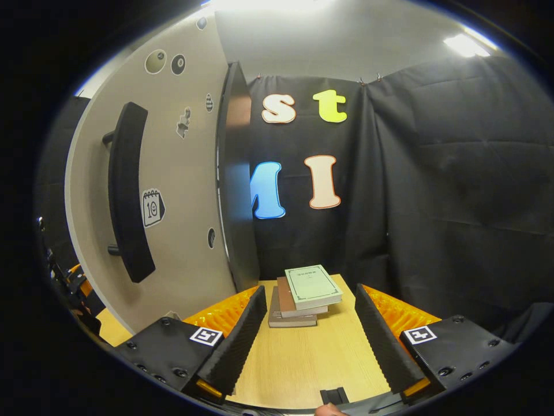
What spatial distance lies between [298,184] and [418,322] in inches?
33.65

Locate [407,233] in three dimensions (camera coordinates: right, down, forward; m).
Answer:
(0.594, 0.134, 0.680)

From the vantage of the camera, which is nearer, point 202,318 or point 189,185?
point 202,318

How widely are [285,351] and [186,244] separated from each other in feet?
1.393

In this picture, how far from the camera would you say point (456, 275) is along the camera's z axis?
0.418 m

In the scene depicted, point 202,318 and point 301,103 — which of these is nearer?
point 202,318

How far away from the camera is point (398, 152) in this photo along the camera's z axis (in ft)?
2.331

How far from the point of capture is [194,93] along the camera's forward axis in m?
0.237

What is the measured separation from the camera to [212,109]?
1.099 ft

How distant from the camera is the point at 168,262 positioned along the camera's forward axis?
0.197 metres

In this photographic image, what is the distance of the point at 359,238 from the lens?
2.912 feet

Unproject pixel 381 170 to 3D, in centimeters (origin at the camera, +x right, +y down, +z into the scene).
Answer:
(52.8, -22.5, 81.8)

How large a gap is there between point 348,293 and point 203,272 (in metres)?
0.587

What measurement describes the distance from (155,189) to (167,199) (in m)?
0.029

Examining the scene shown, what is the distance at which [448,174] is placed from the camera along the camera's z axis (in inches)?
18.84

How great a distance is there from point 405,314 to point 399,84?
1.147 m

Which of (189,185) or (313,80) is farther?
(313,80)

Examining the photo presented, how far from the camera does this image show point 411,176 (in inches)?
25.78

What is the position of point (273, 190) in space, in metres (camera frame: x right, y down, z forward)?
(-0.019, -0.095, 0.876)

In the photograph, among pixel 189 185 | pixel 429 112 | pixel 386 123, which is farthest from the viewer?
pixel 386 123

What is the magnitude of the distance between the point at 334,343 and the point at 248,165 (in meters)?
0.742

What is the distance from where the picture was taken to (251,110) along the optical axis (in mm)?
858

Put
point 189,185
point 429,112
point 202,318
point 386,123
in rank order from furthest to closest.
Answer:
point 386,123 > point 429,112 > point 189,185 > point 202,318
